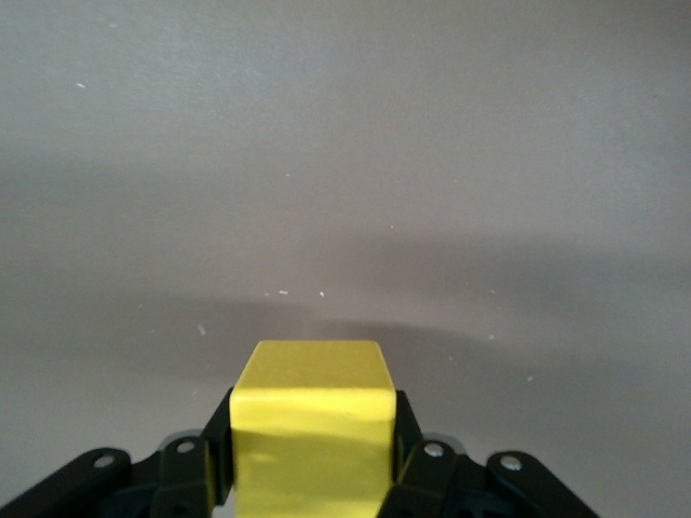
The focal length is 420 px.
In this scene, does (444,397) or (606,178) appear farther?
(444,397)

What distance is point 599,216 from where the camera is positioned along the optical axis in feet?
0.723

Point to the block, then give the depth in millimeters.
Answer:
(311, 400), 129 millimeters

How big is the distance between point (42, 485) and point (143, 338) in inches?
6.10

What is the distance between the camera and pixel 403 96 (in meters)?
0.211

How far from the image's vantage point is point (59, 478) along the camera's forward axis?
101mm

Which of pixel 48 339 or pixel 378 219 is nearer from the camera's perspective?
pixel 378 219

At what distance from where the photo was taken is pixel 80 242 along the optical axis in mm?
235

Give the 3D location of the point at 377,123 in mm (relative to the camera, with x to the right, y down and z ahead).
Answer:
(15, -70, 214)

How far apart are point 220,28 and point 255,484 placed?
20.4cm

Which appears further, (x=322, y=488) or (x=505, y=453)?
(x=322, y=488)

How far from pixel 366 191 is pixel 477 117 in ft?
0.222

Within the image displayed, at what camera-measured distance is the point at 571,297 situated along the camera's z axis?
0.758 feet

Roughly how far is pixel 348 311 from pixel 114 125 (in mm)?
160

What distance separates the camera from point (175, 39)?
20.8cm

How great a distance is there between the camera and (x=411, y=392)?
0.248 metres

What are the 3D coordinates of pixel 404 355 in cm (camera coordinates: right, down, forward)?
(3.3, 5.5, 24.3)

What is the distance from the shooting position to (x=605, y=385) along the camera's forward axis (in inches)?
9.54
